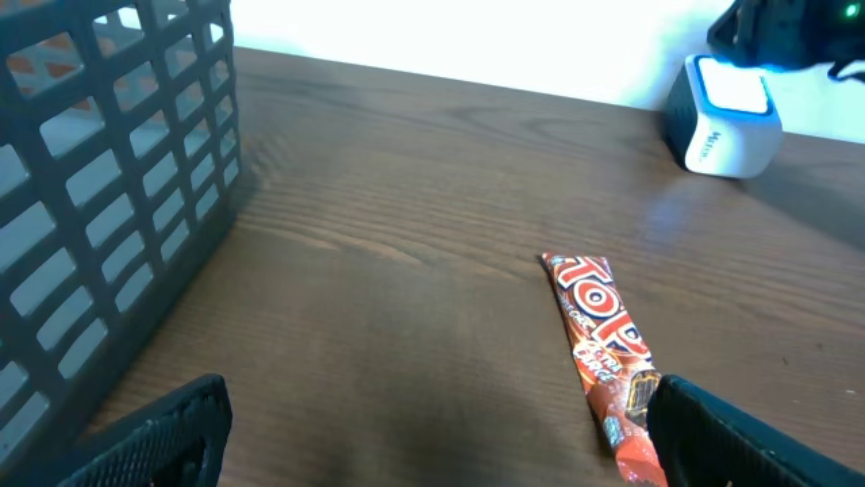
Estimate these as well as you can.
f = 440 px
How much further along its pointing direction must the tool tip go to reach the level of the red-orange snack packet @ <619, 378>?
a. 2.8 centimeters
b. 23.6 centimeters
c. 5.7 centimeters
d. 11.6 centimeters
d
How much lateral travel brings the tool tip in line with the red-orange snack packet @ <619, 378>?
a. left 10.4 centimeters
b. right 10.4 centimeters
b
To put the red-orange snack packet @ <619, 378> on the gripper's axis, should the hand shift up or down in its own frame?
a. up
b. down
b
